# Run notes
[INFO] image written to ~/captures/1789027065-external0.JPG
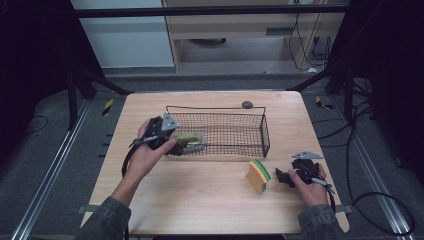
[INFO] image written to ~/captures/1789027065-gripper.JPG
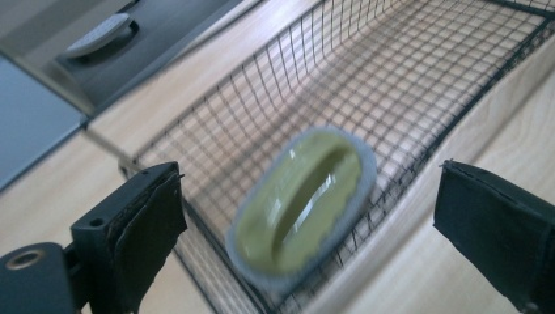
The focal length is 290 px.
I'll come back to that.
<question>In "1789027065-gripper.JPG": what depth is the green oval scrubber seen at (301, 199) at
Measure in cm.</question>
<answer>19.0</answer>
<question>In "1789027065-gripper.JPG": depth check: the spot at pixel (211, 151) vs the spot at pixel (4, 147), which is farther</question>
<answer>spot at pixel (4, 147)</answer>
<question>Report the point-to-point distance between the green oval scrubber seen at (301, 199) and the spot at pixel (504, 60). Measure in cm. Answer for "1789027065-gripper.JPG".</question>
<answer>22.6</answer>
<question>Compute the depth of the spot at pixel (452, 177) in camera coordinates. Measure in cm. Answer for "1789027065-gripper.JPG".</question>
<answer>8.5</answer>
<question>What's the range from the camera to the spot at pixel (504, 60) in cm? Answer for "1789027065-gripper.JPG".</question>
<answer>25.0</answer>
